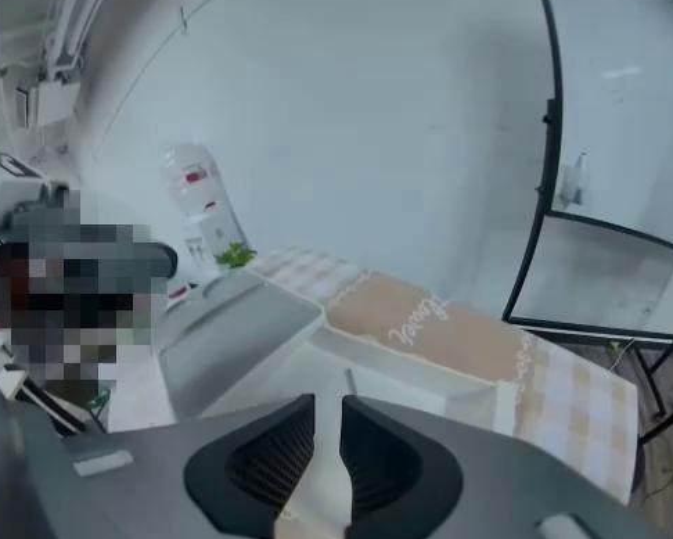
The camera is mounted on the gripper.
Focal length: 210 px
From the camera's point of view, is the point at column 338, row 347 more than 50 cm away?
no
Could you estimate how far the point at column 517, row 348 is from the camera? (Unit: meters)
approx. 0.223 m
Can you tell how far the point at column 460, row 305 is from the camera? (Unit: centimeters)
approx. 31.8 cm
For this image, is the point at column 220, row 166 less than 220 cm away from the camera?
yes
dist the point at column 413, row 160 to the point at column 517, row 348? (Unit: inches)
approx. 31.6 in
